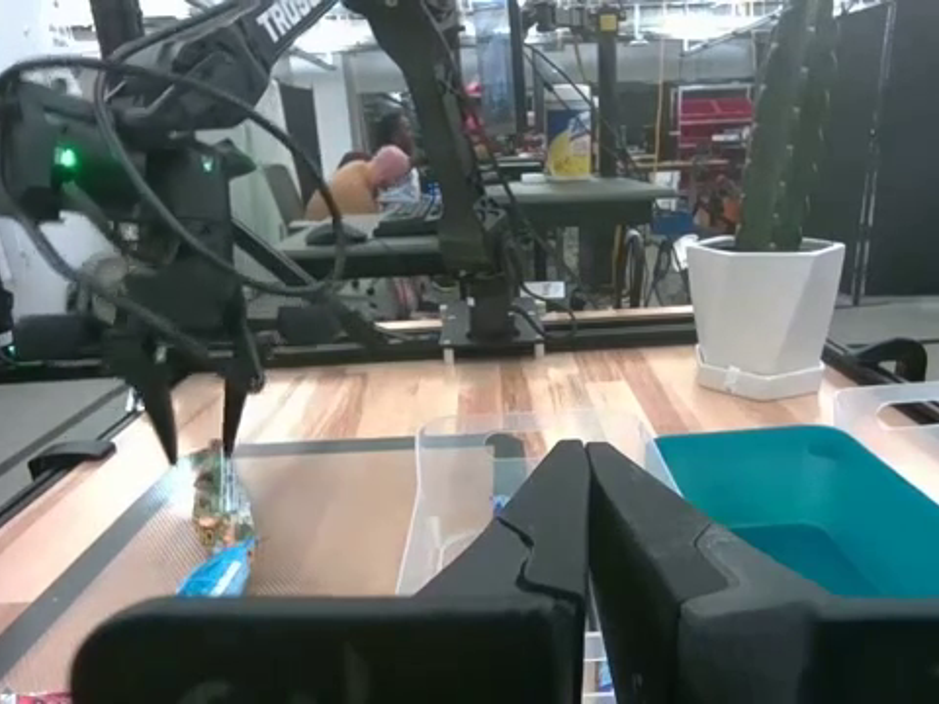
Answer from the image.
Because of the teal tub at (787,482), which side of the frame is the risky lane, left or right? Right
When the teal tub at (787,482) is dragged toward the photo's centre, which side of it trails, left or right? Right
